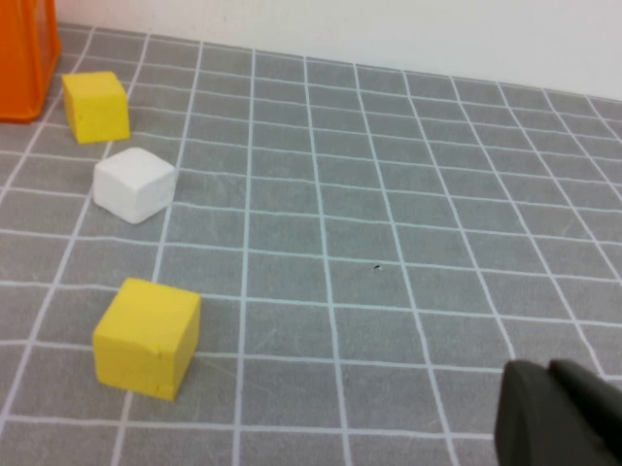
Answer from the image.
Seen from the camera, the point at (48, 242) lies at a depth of 32.0 cm.
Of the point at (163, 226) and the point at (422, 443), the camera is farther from the point at (163, 226).
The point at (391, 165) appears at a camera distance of 43.7 cm.
